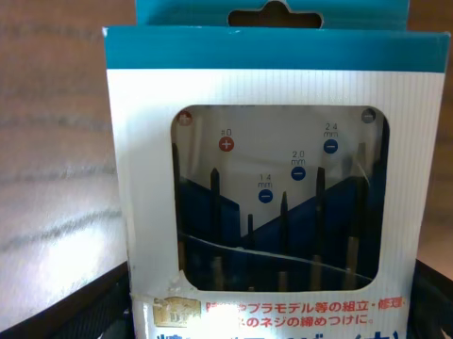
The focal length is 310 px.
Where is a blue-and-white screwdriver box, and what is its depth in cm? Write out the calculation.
Location: (276, 103)
Edges: (118, 169), (429, 169)
Span in the image = 429 - 118 = 311 px
True span ≈ 6.8 cm
Depth = focal length × true span / span in the image = 310 × 6.8 / 311 = 6.8 cm
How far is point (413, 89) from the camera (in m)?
0.064
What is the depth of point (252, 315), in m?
0.073
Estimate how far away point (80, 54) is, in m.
0.081
